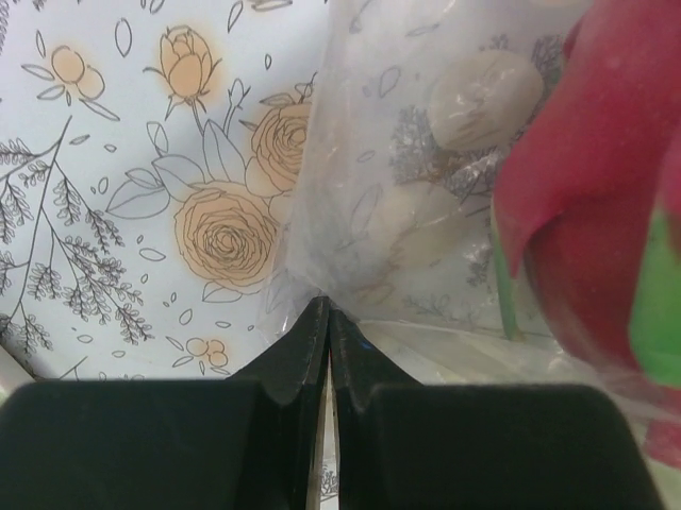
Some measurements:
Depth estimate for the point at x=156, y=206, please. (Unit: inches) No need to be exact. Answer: That's 6 in.
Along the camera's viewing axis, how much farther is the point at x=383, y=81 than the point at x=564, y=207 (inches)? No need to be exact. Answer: It's 1 in farther away.
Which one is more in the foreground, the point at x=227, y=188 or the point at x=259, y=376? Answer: The point at x=259, y=376, by the look of it.
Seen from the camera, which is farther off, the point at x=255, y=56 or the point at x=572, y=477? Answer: The point at x=255, y=56 is the more distant one.
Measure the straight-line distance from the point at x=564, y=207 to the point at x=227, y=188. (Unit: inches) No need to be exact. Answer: 4 in
